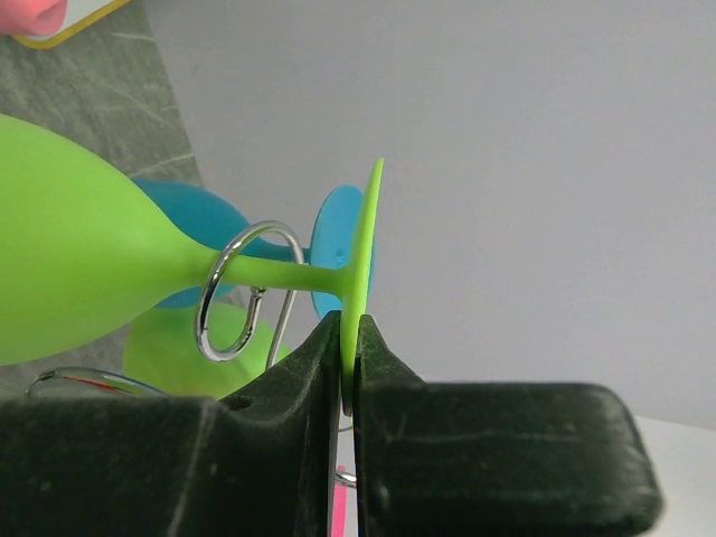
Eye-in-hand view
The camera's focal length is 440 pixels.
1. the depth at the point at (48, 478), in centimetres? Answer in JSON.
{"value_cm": 3.0}
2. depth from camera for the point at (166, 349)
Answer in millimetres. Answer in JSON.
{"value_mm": 303}
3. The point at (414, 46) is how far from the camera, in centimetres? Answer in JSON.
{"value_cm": 44.9}
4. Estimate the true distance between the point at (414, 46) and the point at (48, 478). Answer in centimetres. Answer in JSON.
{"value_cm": 48.7}
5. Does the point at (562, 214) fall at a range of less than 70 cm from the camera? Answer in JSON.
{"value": true}
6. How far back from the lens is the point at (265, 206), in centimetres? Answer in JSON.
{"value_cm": 64.6}
